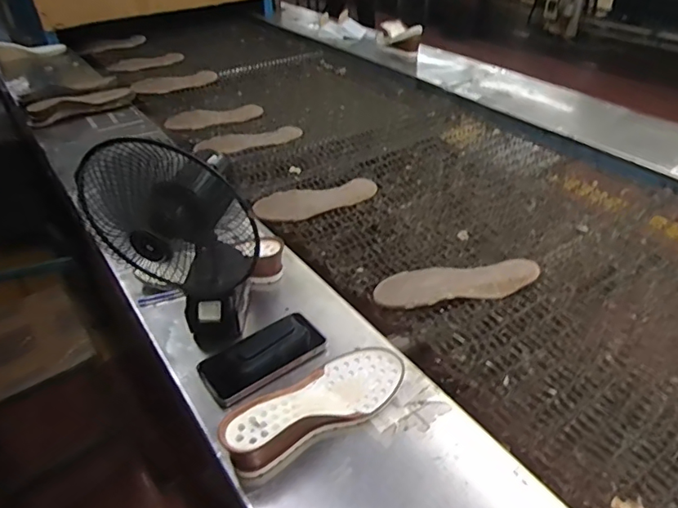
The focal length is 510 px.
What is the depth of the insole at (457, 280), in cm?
81.1
